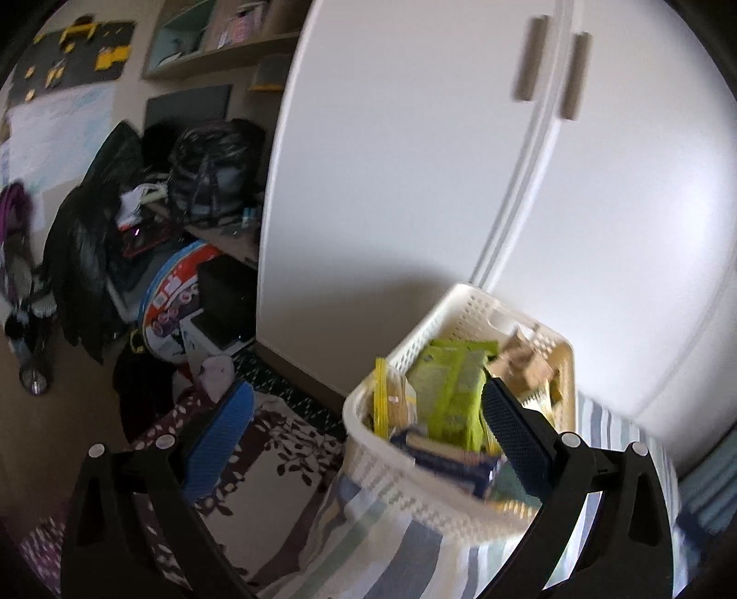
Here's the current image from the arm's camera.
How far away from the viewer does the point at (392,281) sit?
Somewhere near 18.8in.
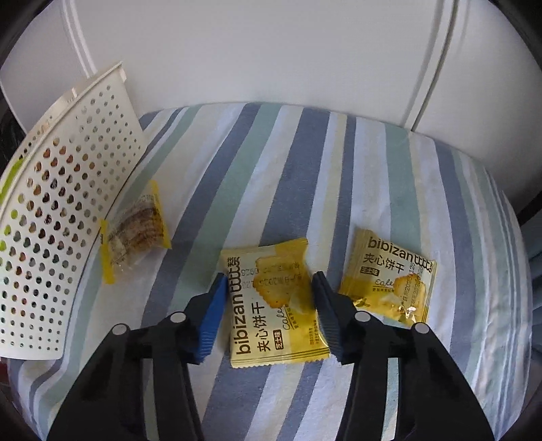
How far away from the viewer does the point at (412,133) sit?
Somewhere near 6.7in.
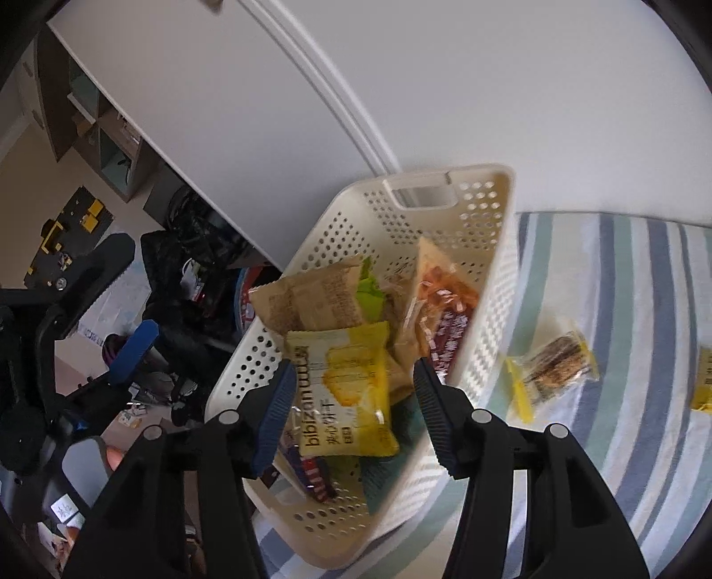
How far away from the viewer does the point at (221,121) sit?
Somewhere near 12.4in.
